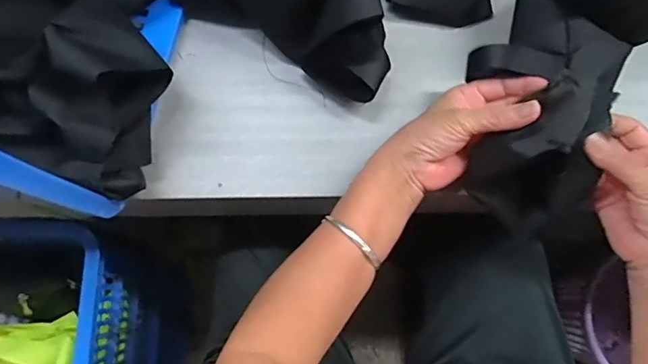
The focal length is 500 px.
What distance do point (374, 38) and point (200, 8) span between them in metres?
0.185

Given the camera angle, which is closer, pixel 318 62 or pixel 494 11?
pixel 318 62

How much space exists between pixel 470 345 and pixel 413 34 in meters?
0.345

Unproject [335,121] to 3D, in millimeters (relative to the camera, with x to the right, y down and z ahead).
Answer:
(11, -61, 502)

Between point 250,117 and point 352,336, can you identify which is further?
point 352,336

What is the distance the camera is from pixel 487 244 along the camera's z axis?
58.8 centimetres

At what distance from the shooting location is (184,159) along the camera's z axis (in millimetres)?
484

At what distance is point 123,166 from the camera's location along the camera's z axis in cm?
43.0

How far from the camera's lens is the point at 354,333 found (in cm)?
114.6

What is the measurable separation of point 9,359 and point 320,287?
1.785 feet

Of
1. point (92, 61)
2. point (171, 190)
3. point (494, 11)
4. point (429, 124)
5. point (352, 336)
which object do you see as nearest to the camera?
point (92, 61)

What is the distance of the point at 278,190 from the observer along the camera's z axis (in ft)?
1.581

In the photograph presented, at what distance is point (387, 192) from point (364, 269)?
6.9cm

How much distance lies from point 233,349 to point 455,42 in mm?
377

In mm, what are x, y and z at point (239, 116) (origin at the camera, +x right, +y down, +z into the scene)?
(-86, -67, 498)

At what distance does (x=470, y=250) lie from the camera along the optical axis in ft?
1.945

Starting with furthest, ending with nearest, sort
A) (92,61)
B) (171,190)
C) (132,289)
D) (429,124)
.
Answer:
(132,289)
(171,190)
(429,124)
(92,61)

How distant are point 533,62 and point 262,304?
11.96 inches

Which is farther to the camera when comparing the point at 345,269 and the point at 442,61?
the point at 442,61

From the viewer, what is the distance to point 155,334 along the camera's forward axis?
86.3cm

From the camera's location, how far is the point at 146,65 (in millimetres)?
422

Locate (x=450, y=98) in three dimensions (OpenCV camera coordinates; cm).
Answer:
(11.1, -7.5, 44.6)

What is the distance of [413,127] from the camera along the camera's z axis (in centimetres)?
43.4
